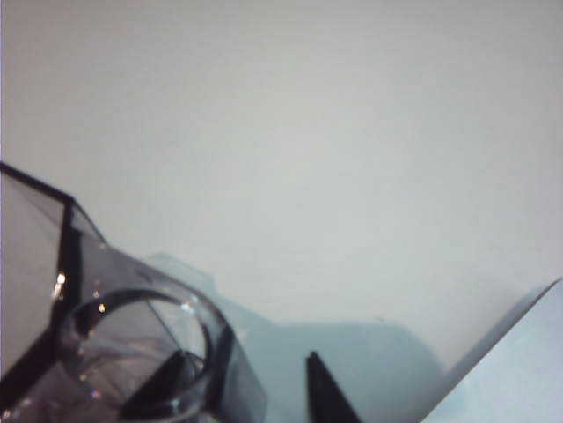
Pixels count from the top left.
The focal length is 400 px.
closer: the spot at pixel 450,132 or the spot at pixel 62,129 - The spot at pixel 450,132.
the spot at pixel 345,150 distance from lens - 22.8 cm.
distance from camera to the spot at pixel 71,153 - 26.4 cm.
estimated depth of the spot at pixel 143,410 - 7.7 cm.
